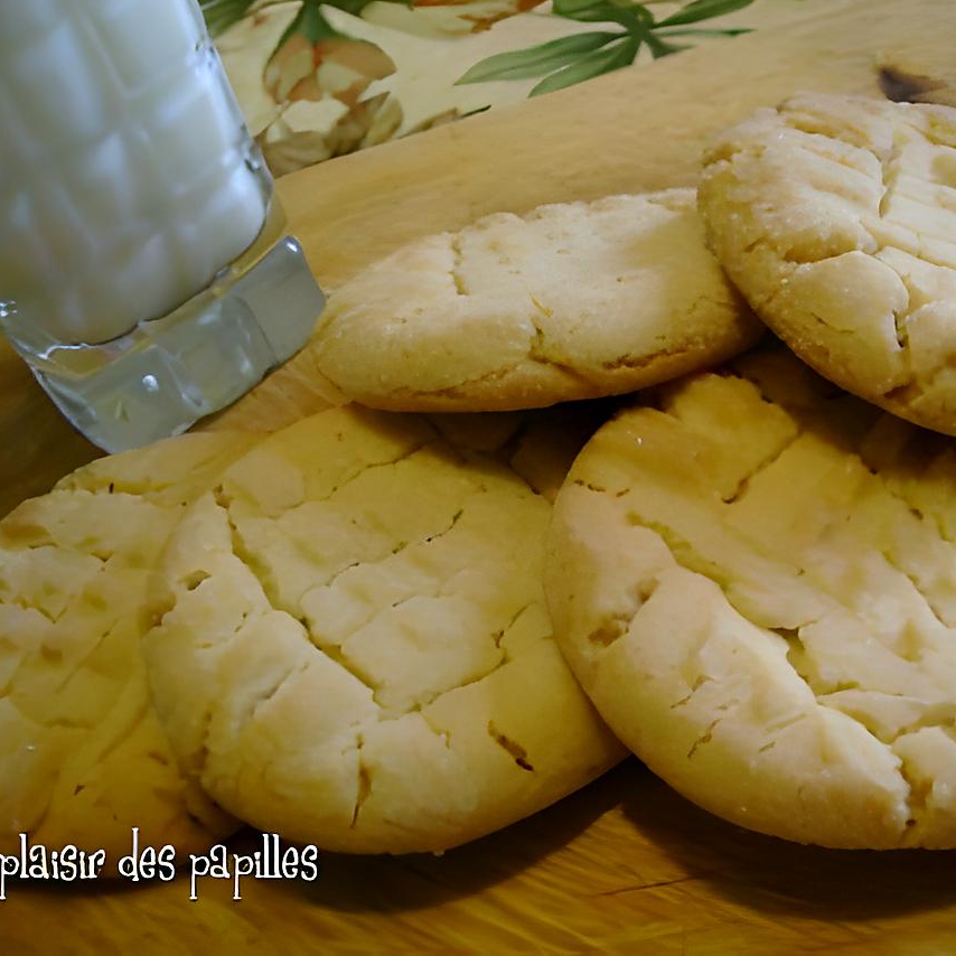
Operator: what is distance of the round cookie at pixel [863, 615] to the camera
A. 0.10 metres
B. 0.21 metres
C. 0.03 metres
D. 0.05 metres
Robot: B
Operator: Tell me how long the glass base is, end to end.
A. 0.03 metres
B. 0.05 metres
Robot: B
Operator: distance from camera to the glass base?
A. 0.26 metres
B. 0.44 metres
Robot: A
